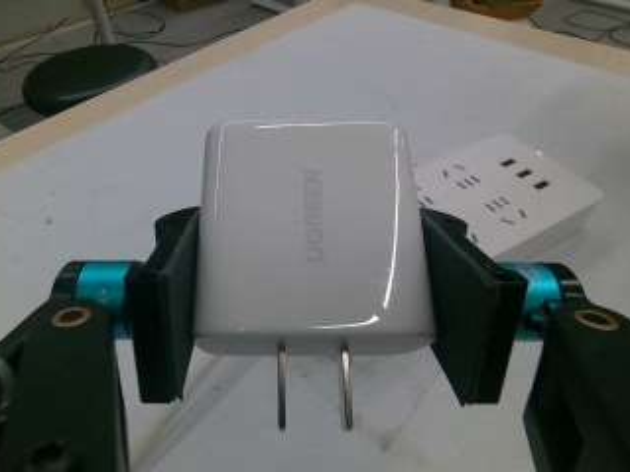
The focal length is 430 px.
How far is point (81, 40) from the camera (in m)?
2.130
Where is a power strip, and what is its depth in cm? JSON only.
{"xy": [524, 201], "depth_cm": 27.8}
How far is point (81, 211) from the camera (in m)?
0.327
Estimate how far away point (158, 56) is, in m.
2.002
